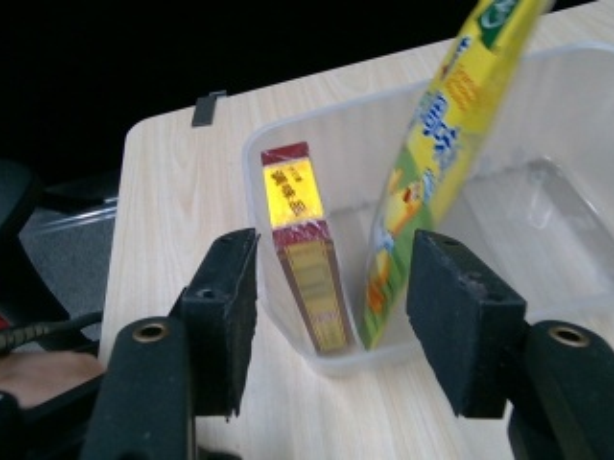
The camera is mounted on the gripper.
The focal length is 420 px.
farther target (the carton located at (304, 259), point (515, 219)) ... Point (515, 219).
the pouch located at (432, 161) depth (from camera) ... 0.187 meters.
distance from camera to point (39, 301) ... 0.460 meters.
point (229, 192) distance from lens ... 0.362 meters.
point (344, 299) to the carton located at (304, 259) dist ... 0.046 meters.
